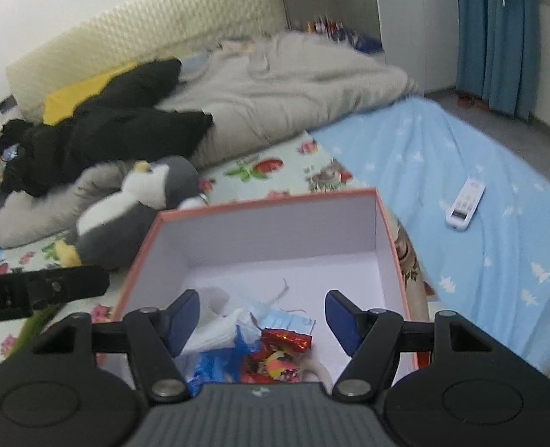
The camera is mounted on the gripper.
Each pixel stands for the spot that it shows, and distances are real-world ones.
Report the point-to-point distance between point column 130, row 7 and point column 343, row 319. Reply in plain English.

The 3D distance between point column 130, row 7 and point column 343, row 319 comes to 208.0 cm.

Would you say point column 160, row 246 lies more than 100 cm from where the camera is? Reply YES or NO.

NO

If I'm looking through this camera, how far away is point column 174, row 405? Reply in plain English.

From where the picture was taken, point column 174, row 405 is about 5.5 cm away.

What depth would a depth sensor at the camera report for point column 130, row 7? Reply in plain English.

Seen from the camera, point column 130, row 7 lies at a depth of 143.3 cm.

